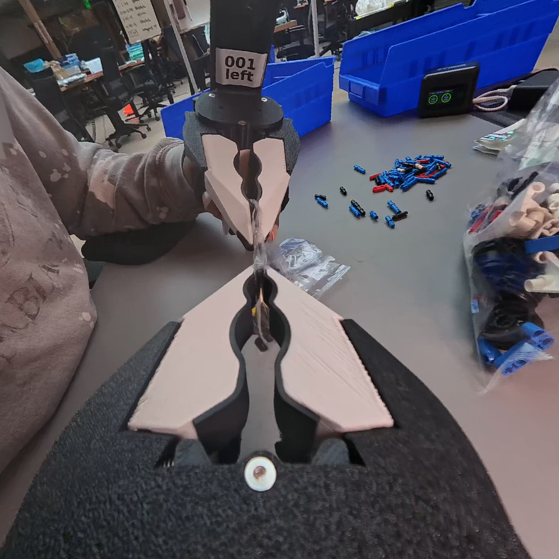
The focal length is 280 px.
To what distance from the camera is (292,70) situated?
0.62m

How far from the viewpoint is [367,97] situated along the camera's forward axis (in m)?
0.55

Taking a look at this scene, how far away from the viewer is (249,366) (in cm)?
21.4

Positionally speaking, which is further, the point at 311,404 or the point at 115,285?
the point at 115,285

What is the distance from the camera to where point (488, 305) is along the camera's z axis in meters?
0.19

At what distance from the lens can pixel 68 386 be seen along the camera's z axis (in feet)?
0.77

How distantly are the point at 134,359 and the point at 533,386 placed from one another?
21.4 cm

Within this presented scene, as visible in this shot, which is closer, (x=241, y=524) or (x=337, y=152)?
(x=241, y=524)

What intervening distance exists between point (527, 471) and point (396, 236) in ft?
0.68

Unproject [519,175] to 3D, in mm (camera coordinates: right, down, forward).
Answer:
(158, -68, 199)

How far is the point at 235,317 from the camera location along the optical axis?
96 millimetres

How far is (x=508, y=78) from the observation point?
54.2cm

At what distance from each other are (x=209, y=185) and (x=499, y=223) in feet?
0.65

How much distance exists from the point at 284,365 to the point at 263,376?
0.14m

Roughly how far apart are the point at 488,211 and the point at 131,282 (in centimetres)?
36.4

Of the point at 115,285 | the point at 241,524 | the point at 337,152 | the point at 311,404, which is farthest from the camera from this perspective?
the point at 337,152

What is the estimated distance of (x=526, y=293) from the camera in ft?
0.59

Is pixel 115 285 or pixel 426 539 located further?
pixel 115 285

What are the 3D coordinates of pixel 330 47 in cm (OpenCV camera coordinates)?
(80.8, -382.4, 490.6)

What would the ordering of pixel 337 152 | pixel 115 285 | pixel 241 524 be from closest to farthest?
pixel 241 524
pixel 115 285
pixel 337 152

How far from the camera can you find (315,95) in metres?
0.54

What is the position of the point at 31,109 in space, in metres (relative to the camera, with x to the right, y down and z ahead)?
(-0.283, -0.192, 0.309)

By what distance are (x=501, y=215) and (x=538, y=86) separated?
0.38 metres
